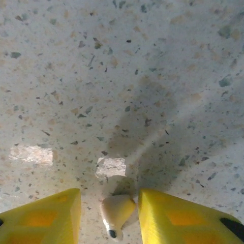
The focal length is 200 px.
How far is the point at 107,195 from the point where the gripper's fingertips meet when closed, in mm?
5

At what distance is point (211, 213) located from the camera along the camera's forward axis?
0.068m

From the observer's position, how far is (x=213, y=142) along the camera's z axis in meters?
0.086

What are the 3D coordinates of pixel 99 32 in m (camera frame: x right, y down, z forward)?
(-0.008, -0.031, 0.068)

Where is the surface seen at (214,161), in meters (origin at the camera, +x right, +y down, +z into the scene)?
(0.040, 0.017, 0.090)

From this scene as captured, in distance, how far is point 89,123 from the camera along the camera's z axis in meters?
0.082

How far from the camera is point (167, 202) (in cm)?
7.5

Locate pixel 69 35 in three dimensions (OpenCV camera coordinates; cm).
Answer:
(-1.8, -3.0, 6.8)

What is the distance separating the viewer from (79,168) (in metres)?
0.091

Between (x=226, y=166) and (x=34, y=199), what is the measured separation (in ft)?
0.308

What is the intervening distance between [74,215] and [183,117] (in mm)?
58

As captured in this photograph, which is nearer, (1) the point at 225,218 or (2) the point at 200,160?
(1) the point at 225,218

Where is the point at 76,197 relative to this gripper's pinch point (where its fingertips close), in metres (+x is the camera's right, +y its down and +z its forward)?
(-0.013, -0.004, -0.012)

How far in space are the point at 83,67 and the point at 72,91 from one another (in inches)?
0.40

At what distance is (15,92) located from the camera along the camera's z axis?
0.076 m

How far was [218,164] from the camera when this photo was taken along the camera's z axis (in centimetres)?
9.1

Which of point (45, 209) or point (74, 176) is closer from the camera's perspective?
point (45, 209)

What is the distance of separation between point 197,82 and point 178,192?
5.3 cm

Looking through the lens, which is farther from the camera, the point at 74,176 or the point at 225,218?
the point at 74,176

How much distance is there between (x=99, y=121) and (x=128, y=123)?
0.012 m

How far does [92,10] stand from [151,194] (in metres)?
0.072

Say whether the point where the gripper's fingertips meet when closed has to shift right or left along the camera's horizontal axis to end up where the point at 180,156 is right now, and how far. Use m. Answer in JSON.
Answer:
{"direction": "right", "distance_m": 0.031}

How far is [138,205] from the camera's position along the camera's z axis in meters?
0.093

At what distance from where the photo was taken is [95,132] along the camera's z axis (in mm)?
84

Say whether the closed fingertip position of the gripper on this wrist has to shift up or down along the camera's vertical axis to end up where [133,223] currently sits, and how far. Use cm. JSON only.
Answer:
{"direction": "down", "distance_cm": 1.9}
